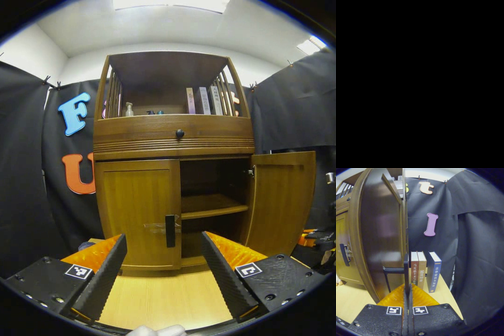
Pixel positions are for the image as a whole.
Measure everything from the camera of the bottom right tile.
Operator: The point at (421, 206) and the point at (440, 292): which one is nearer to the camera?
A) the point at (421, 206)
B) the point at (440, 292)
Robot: B
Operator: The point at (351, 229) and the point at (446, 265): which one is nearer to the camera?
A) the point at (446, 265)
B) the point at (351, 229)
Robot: B
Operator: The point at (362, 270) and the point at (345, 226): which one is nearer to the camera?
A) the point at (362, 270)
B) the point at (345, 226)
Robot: A
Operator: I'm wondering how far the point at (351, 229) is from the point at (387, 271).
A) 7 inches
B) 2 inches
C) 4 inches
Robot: C
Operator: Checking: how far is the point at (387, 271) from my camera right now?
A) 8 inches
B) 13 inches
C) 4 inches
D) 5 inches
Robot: D
